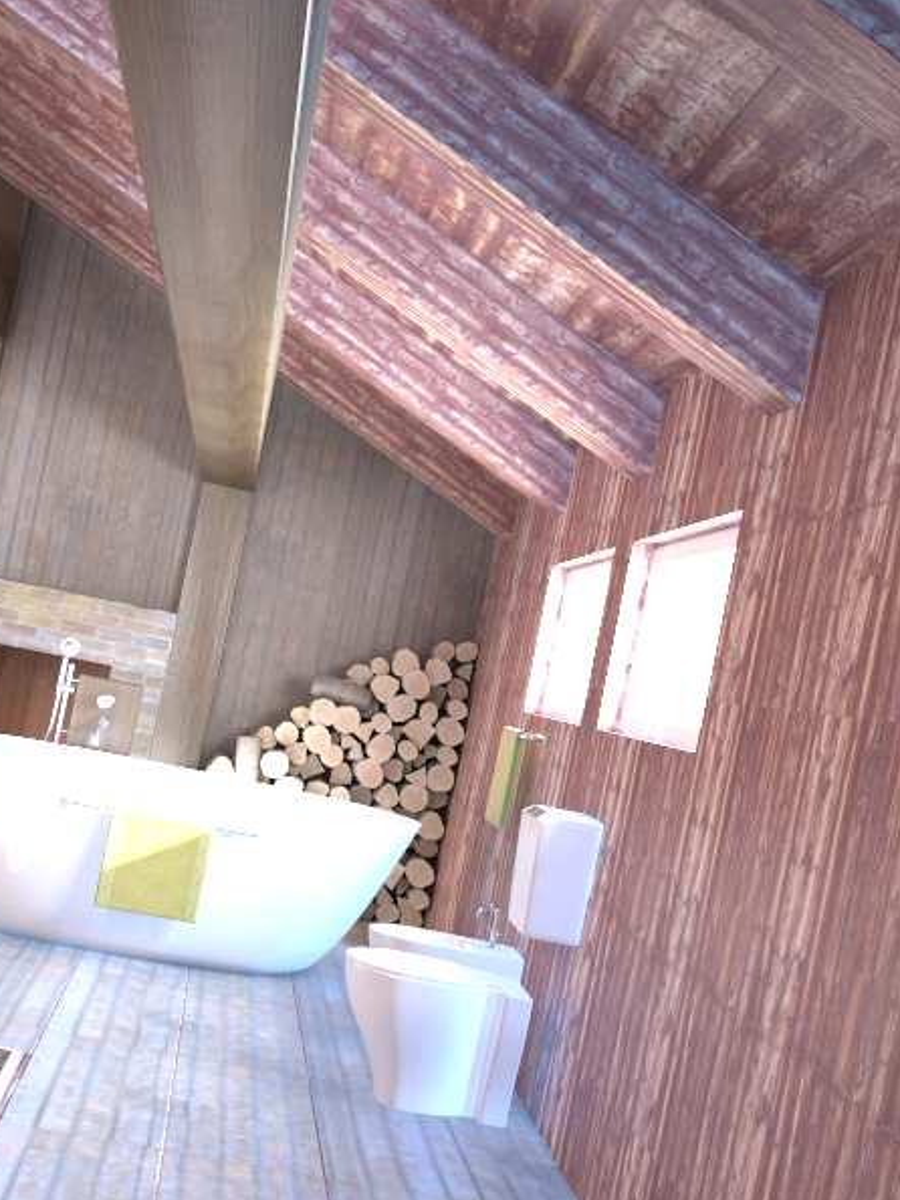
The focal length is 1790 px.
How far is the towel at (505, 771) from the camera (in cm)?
658.4
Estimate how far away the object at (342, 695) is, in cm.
877.9
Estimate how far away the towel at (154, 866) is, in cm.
636.2
